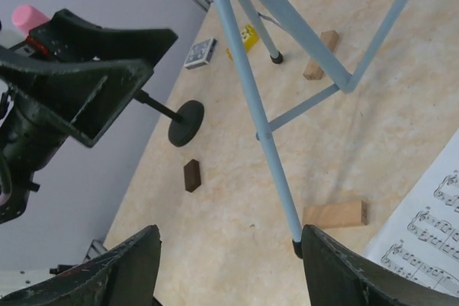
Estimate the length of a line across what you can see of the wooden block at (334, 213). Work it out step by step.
Real size ≈ 2.8 cm
Edges: (334, 203), (336, 227)
Apparent size = √((336 - 334)² + (227 - 203)²) = 24 px
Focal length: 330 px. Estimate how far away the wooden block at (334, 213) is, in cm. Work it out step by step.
Distance = focal length · real size / apparent size = 330 · 2.8 / 24 = 38.5 cm
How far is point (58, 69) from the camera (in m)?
0.242
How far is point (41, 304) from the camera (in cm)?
6.1
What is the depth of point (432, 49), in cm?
37.4
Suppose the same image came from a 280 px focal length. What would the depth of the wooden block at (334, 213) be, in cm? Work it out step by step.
Distance = focal length · real size / apparent size = 280 · 2.8 / 24 = 32.7 cm
